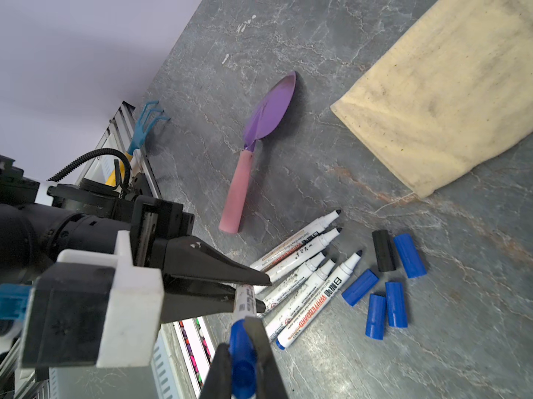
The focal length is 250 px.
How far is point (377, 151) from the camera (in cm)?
23.9
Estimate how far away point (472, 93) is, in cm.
20.3
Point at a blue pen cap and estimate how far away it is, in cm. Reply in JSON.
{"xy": [377, 301], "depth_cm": 21.7}
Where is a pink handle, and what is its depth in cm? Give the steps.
Pixel: (242, 172)
Endpoints: (227, 232), (248, 150)
Span in pixels = √((248 − 227)² + (232 − 150)²) = 85 px
True span ≈ 10.0 cm
Distance from the camera = focal length × true span / span in pixels = 250 × 10.0 / 85 = 29.4 cm
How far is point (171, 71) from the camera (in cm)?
50.0
